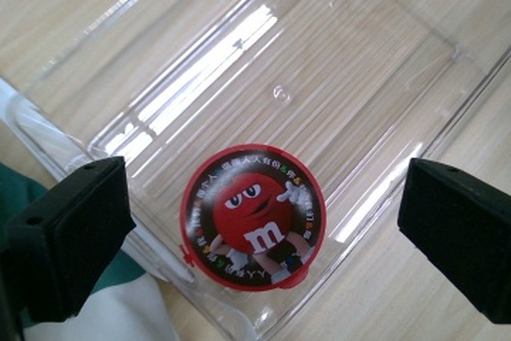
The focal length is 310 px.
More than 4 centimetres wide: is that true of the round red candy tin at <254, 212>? Yes
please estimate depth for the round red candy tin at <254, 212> ~13.2 centimetres
